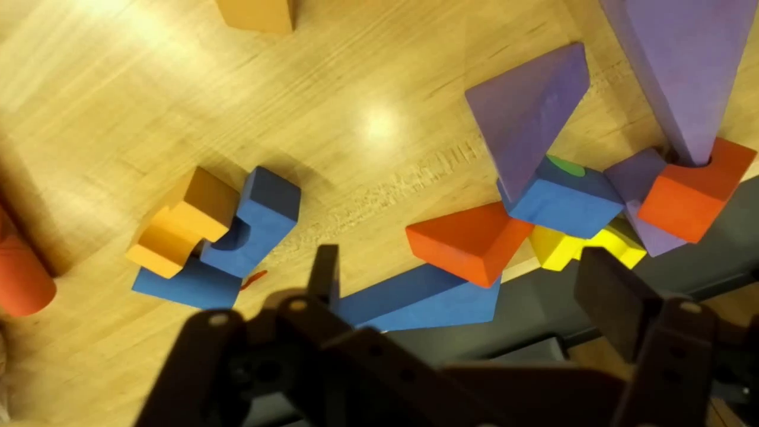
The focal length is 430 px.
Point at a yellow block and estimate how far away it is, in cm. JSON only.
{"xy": [191, 217], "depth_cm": 28.8}
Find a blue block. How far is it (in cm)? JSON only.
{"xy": [264, 221], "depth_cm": 29.5}
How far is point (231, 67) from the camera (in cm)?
26.0
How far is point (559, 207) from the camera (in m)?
0.305
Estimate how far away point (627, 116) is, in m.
0.303
